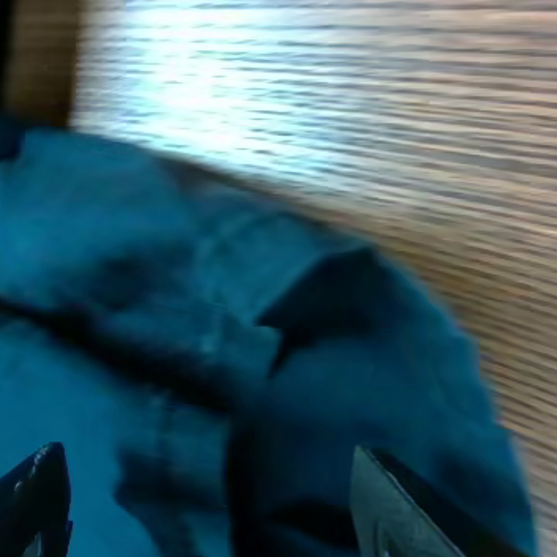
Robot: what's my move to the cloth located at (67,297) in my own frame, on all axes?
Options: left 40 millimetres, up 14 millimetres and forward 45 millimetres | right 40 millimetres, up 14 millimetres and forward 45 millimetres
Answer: left 40 millimetres, up 14 millimetres and forward 45 millimetres
